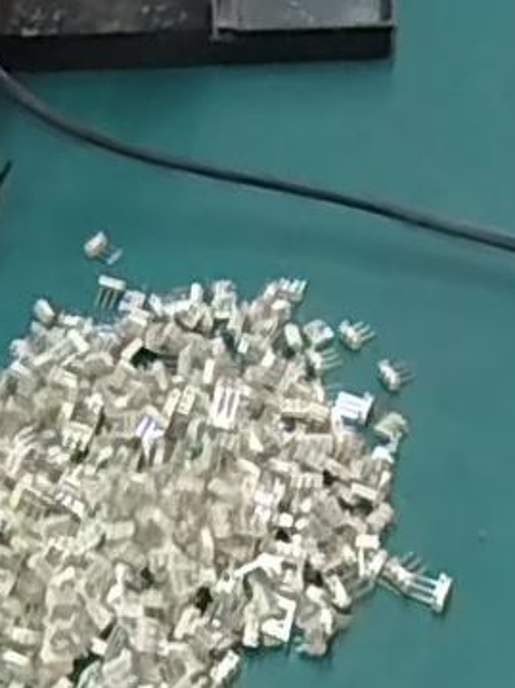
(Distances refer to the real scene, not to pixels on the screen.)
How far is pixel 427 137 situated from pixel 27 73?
0.509ft

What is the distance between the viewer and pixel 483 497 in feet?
0.99

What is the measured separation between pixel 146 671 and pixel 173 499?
42mm

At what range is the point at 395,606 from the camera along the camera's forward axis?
283 millimetres

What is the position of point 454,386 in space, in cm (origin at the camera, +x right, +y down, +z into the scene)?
(5.7, 1.2, 32.5)

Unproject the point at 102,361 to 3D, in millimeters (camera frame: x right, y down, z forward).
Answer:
(-44, 5, 318)

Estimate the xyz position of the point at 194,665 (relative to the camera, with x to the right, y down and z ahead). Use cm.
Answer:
(-1.5, 7.5, 27.0)

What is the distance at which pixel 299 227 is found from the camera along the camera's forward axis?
0.37 m

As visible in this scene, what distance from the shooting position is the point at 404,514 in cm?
29.9

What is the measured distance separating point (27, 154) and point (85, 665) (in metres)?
0.19

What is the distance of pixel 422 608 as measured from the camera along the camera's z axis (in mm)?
283

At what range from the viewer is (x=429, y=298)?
0.35m

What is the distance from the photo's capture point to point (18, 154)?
1.260ft

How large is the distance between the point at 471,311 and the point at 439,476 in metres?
0.06

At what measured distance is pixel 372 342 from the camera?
1.115 ft

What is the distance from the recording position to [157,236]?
0.38 m

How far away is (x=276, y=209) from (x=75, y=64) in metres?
0.11
